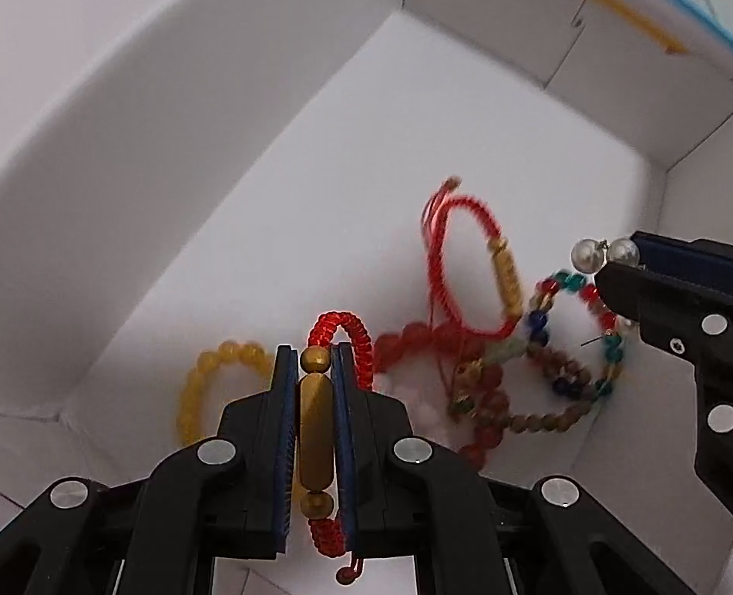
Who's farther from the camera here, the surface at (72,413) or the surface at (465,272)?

surface at (465,272)

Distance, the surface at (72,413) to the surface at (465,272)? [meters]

0.201

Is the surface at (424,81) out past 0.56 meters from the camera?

Nope

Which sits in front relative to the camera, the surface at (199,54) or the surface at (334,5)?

surface at (199,54)

